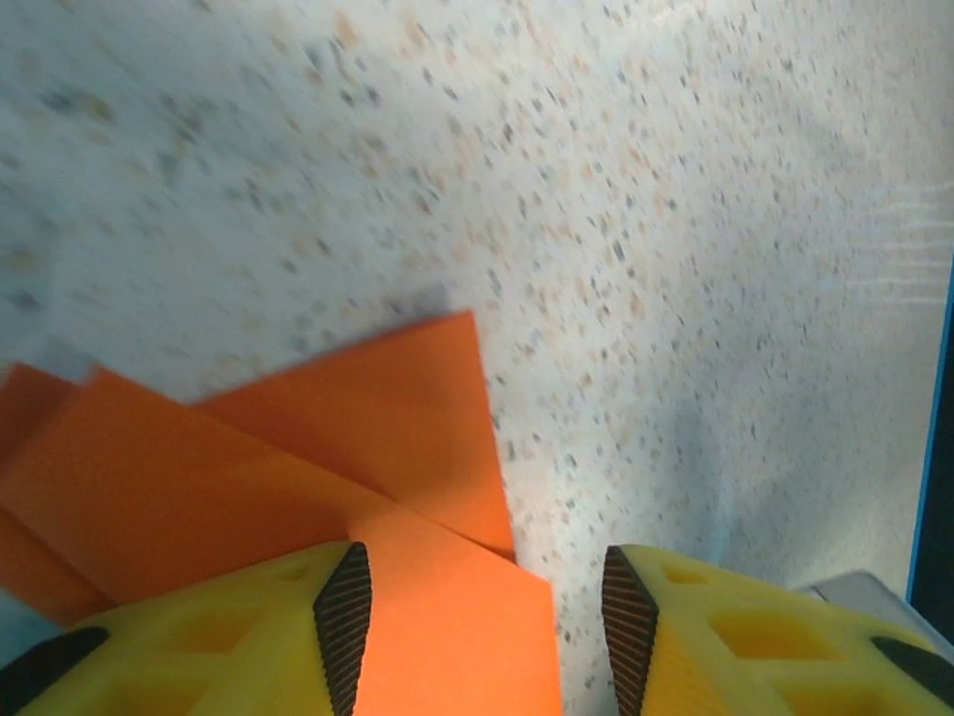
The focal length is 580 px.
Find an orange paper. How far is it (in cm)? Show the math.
Position in the image: (389, 410)
Edge pixels: (356, 480), (432, 321)
Span in pixels = √((432 - 356)² + (480 - 321)²) = 176 px
True span ≈ 3.0 cm
Depth = focal length × true span / span in pixels = 580 × 3.0 / 176 = 9.9 cm
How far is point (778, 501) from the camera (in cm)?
24.4
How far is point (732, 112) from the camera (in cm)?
17.5
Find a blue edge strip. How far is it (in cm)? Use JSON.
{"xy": [945, 336], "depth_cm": 50.0}
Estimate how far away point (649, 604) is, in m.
0.07
